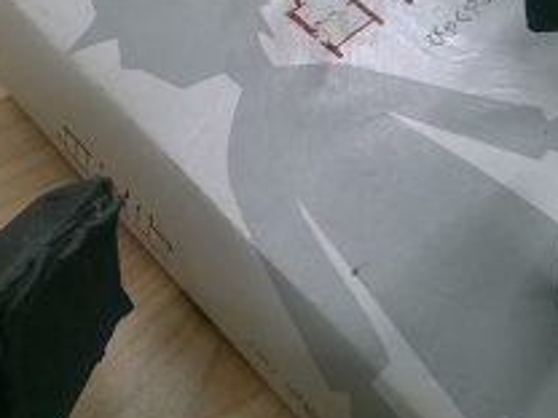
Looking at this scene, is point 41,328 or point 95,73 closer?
point 41,328

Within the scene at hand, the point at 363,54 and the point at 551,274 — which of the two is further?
the point at 363,54

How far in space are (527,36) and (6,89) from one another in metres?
0.12

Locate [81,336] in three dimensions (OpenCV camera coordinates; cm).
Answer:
(-2.6, 1.7, 7.8)

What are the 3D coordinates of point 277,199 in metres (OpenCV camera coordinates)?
(0.000, -0.002, 0.107)

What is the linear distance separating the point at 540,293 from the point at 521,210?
0.58 inches

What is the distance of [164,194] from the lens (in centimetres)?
11.4

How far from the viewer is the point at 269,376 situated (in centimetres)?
11.9

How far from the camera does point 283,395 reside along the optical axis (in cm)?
11.9

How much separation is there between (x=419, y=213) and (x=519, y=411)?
34 millimetres

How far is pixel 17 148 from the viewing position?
14.7 cm

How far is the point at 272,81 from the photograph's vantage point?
0.360ft

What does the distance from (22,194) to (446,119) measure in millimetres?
99

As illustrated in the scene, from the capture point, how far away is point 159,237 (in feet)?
0.39

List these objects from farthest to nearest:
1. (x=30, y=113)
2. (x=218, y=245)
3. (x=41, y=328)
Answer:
(x=30, y=113), (x=218, y=245), (x=41, y=328)

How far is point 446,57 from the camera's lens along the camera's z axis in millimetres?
114

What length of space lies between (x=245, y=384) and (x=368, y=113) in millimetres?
65

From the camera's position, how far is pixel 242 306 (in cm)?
11.2

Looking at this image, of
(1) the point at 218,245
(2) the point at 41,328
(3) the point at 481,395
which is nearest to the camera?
(2) the point at 41,328

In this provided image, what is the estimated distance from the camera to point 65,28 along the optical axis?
0.390ft

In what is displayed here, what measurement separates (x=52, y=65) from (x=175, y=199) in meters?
0.04

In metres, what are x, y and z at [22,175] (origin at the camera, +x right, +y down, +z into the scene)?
(-0.063, -0.008, 0.142)
